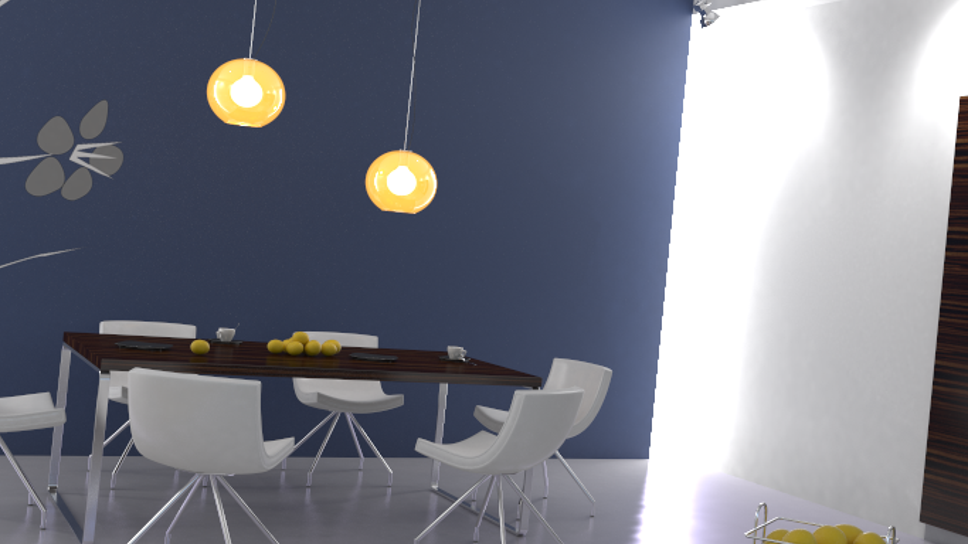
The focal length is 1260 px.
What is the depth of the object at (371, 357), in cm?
623.0
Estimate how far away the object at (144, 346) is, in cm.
571.0
